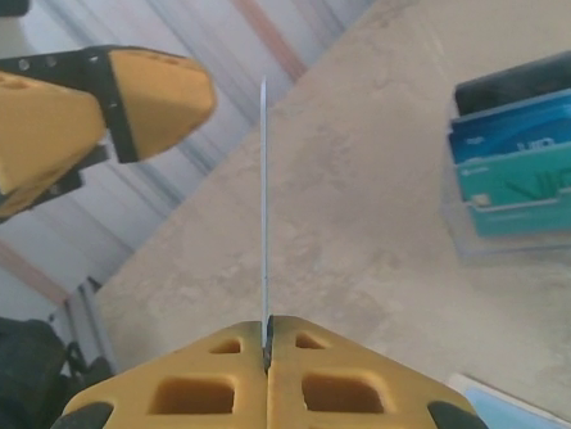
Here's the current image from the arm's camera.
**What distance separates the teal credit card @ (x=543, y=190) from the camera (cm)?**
It's 32.9 cm away.

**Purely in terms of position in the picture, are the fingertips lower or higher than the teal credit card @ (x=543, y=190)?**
In the picture, the fingertips appear lower than the teal credit card @ (x=543, y=190).

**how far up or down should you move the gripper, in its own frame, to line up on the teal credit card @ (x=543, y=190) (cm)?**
Move the gripper 9.3 cm down.

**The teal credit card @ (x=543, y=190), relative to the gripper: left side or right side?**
The answer is right.

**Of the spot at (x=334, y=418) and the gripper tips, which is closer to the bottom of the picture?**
The spot at (x=334, y=418) is nearer the bottom of the picture than the gripper tips.

